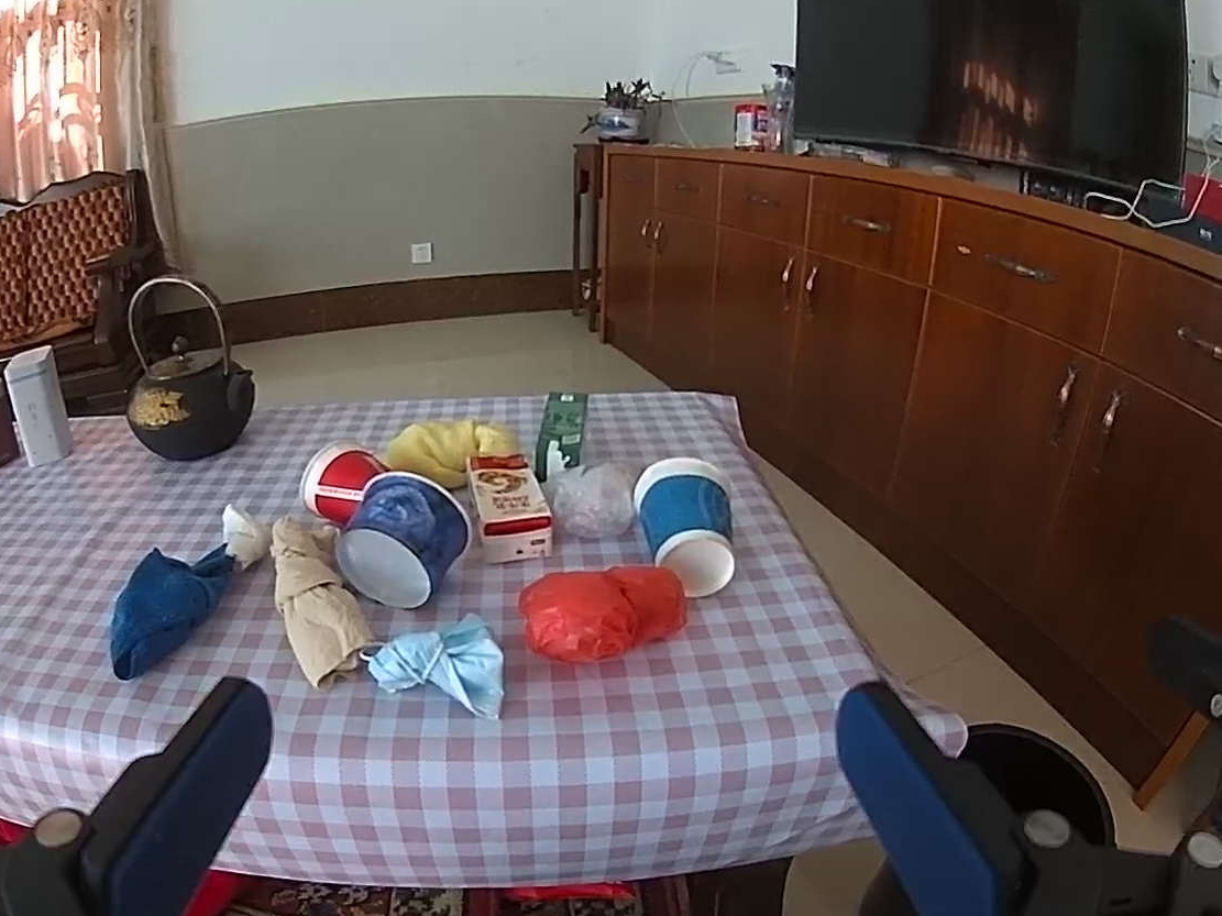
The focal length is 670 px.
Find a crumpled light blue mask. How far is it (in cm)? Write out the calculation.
Position in the image: (444, 664)
Edge pixels: (388, 642), (503, 674)
Span in the image = sqrt((503 - 388)**2 + (674 - 642)**2) = 119 px
Physical span ~ 6.7 cm
Depth = focal length * physical span / span in the image = 670 * 6.7 / 119 = 37.7 cm
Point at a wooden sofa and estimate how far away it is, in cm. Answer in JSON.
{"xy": [7, 305], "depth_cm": 199.6}
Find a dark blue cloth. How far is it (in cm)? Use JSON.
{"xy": [161, 607], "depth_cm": 37.8}
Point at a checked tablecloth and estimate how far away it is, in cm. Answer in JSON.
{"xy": [18, 690], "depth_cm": 34.1}
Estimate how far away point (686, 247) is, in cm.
185.0
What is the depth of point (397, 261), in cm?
270.9
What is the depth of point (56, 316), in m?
2.08
